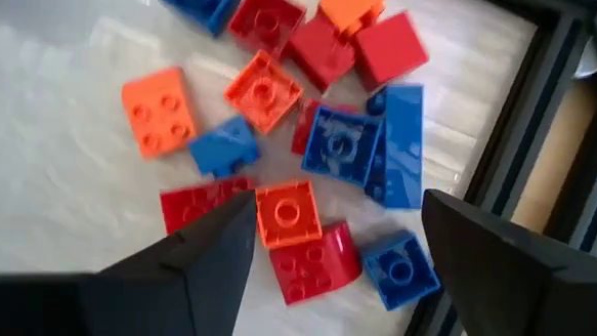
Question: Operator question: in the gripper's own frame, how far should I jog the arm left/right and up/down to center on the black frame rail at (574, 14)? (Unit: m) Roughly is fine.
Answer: The sideways and vertical offset from the gripper's axis to the black frame rail at (574, 14) is 0.14 metres to the right and 0.06 metres up.

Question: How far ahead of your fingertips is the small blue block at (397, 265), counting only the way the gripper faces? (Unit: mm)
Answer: Around 51 millimetres forward.

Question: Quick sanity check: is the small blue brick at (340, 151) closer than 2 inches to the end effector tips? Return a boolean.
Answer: false

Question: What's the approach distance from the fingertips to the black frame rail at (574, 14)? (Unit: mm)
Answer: Roughly 107 millimetres.

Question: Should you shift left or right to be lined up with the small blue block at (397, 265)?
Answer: For the small blue block at (397, 265), it's right.

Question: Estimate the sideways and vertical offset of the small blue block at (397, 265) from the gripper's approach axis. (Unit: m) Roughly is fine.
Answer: Move 0.04 metres to the right and 0.07 metres down.

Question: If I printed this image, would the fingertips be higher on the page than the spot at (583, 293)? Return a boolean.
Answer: True.

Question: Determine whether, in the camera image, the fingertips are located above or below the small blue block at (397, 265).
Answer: The fingertips appear above the small blue block at (397, 265) in the camera image.

